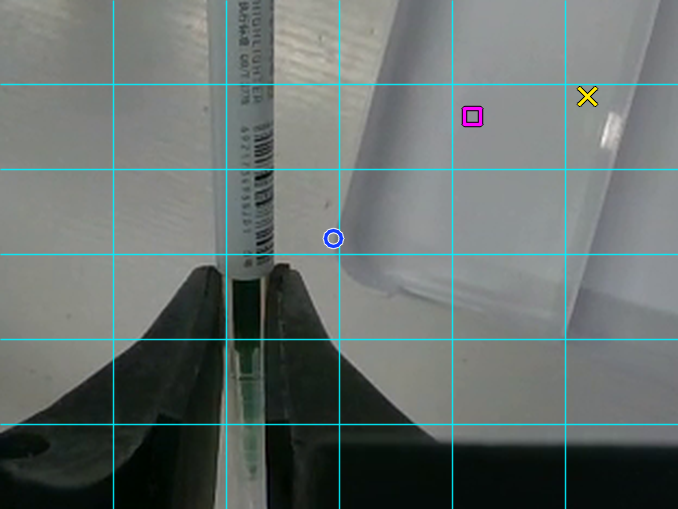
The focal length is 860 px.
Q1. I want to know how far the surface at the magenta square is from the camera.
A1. 309 millimeters.

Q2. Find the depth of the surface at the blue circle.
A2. 324 millimeters.

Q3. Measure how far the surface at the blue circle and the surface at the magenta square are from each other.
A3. 68 millimeters.

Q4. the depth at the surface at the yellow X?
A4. 302 millimeters.

